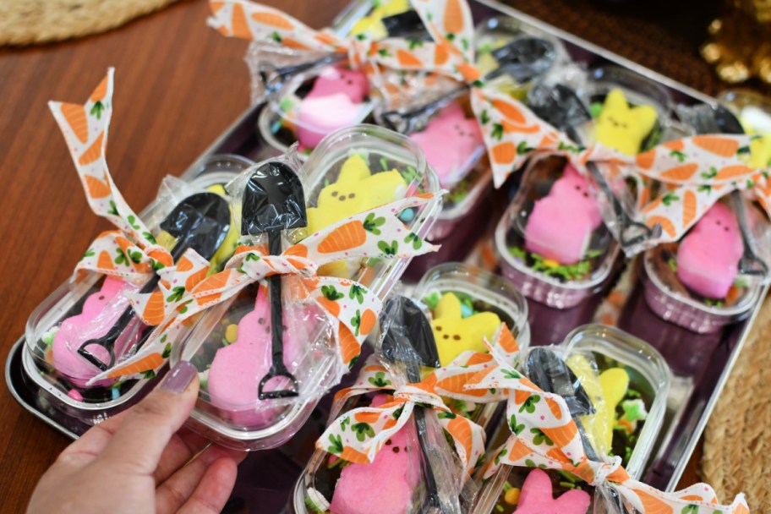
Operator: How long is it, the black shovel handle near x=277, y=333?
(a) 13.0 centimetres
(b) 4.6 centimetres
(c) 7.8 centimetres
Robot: (c)
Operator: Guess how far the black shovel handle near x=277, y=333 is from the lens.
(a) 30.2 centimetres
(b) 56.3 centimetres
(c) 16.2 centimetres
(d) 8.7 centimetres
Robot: (b)
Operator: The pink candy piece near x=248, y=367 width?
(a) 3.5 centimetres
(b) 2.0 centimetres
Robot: (a)
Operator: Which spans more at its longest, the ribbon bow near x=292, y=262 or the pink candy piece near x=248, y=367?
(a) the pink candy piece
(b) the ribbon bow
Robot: (b)
